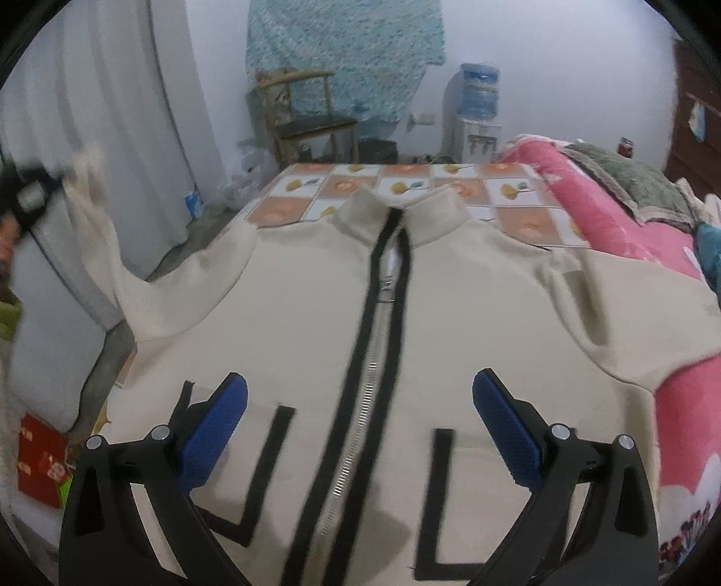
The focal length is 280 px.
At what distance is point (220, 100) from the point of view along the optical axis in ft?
4.089

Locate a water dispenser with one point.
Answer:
(478,113)

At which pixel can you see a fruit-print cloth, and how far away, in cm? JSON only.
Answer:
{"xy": [406, 180], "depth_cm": 48.7}

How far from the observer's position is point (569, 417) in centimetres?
16.7

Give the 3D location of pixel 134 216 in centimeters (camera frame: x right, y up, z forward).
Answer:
(-110.5, 40.8, 101.1)

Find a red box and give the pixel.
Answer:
(41, 460)

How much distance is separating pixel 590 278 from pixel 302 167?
1.900 ft

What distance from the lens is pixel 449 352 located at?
23.5cm

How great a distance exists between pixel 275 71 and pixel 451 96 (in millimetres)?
1181

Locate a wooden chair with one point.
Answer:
[307,117]

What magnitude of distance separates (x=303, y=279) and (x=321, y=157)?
6.030ft

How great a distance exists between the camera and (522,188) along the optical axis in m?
0.415

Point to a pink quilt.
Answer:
(676, 406)

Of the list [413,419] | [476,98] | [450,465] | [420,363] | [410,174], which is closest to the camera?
[450,465]

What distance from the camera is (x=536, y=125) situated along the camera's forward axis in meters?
1.339

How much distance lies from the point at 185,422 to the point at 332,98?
6.716 ft

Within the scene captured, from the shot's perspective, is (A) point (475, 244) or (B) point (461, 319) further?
(A) point (475, 244)

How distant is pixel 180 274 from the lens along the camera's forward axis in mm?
335

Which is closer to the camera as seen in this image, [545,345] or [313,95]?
[545,345]

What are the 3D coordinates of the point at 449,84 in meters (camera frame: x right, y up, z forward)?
(0.614, 1.424, 1.373)

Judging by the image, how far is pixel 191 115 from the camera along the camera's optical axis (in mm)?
1174

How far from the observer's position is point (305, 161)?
176.1 centimetres

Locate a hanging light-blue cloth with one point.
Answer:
[352,50]
